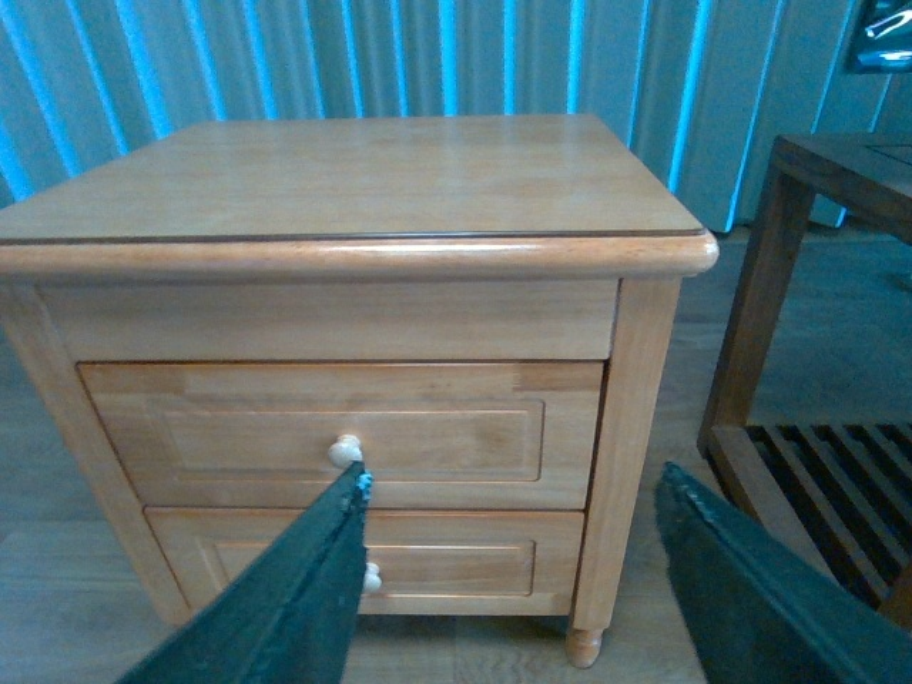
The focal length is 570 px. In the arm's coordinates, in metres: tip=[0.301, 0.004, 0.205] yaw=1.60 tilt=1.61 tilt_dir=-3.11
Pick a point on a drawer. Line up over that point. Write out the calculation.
Drawer: pixel (458, 435)
Spot straight below the gripper: (503, 670)
Offset right in the picture ~ -0.017 m
Offset up in the picture ~ 0.264 m
Picture right, in the arm's axes = (cos(yaw), sin(yaw)) = (cos(1.60), sin(1.60)) = (-0.029, 1.000)
Picture up, in the arm's axes = (-sin(yaw), cos(yaw)) = (-1.000, -0.029)
Move = offset right * picture right + offset up * picture up = -0.017 * (-0.029, 1.000) + 0.264 * (-1.000, -0.029) = (-0.264, -0.025) m
New position = tip + move = (0.301, 0.004) + (-0.264, -0.025) = (0.037, -0.021) m
Length of the move = sqrt((-0.264)**2 + (-0.025)**2) = 0.265 m
Already lined up (within 0.02 m)? 0.265 >= 0.02, so no
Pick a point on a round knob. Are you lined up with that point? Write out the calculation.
Round knob: pixel (346, 448)
Spot straight below the gripper: (503, 670)
Offset right in the picture ~ -0.098 m
Offset up in the picture ~ 0.250 m
Picture right, in the arm's axes = (cos(yaw), sin(yaw)) = (cos(1.60), sin(1.60)) = (-0.029, 1.000)
Picture up, in the arm's axes = (-sin(yaw), cos(yaw)) = (-1.000, -0.029)
Move = offset right * picture right + offset up * picture up = -0.098 * (-0.029, 1.000) + 0.250 * (-1.000, -0.029) = (-0.247, -0.105) m
New position = tip + move = (0.301, 0.004) + (-0.247, -0.105) = (0.054, -0.101) m
Length of the move = sqrt((-0.247)**2 + (-0.105)**2) = 0.268 m
Lined up (within 0.02 m)? 0.268 >= 0.02, so no
